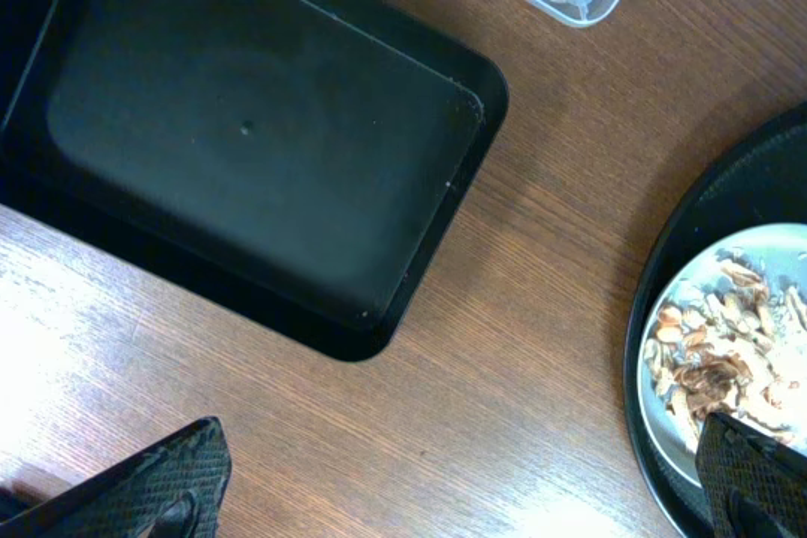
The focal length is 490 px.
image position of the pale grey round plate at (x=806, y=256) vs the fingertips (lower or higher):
higher
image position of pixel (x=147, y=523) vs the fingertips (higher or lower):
lower
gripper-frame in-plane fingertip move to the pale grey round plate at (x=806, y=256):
right: 0.227 m, then down: 0.061 m
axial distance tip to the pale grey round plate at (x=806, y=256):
0.224 m
